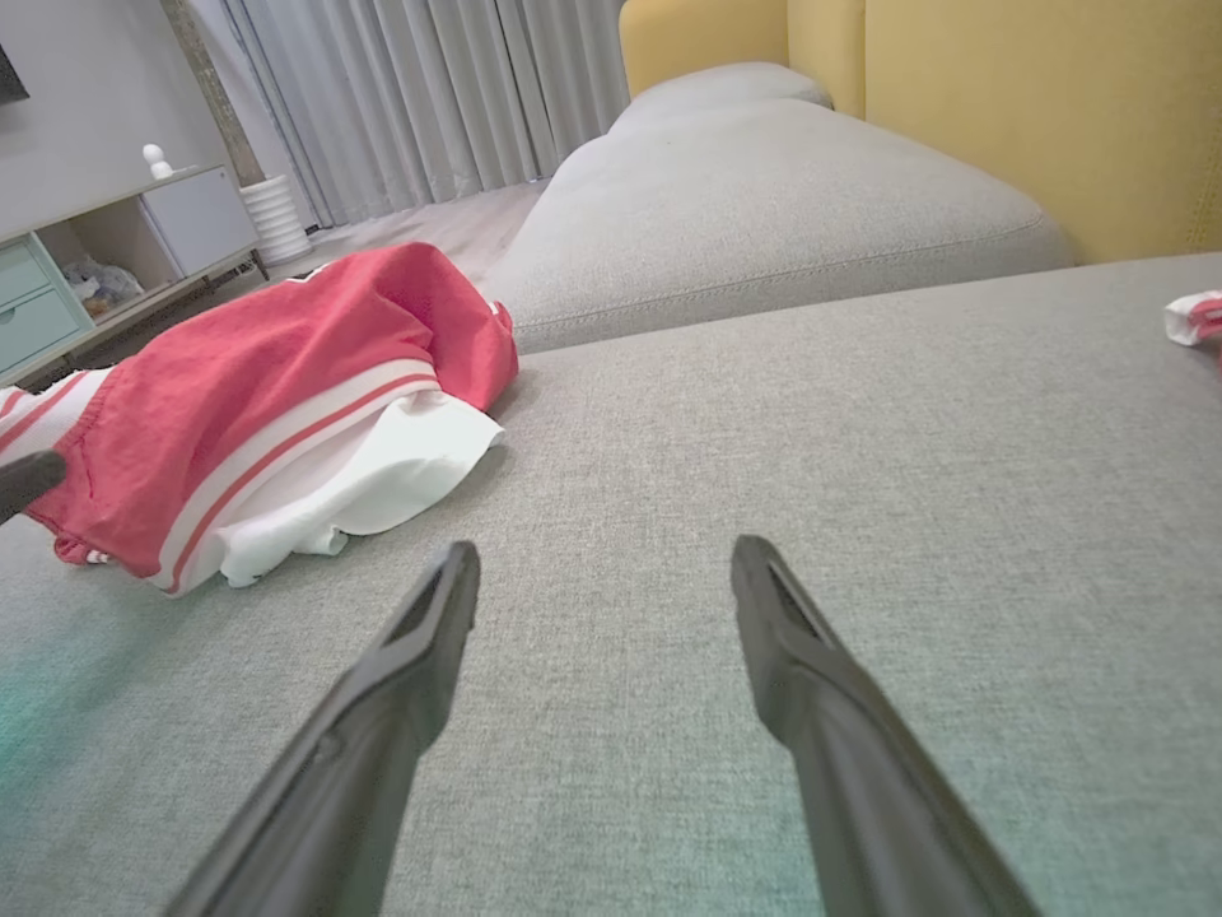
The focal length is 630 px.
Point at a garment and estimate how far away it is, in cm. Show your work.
Pixel: (265, 441)
Opposite edges: (39, 521), (510, 338)
Apparent size = sqrt((510 - 39)^2 + (521 - 338)^2) = 505 px
Real size ≈ 19.7 cm
Depth = focal length * real size / apparent size = 630 * 19.7 / 505 = 24.6 cm
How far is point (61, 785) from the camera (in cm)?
18.3
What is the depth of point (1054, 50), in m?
0.542
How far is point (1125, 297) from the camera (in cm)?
28.6
